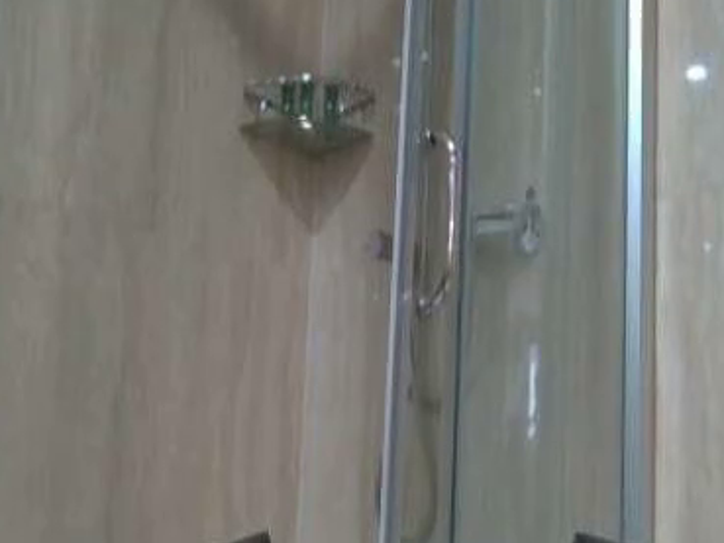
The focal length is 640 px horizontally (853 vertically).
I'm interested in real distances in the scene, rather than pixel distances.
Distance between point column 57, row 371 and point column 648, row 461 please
101.2 cm.
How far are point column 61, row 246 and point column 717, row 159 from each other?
110.9 cm.
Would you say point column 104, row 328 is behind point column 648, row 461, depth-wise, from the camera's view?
Yes.
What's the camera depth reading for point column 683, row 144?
91.5 cm.
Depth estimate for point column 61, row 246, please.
121.5 cm.
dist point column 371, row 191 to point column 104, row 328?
57.5 cm.
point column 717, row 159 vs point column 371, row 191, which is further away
Point column 371, row 191.
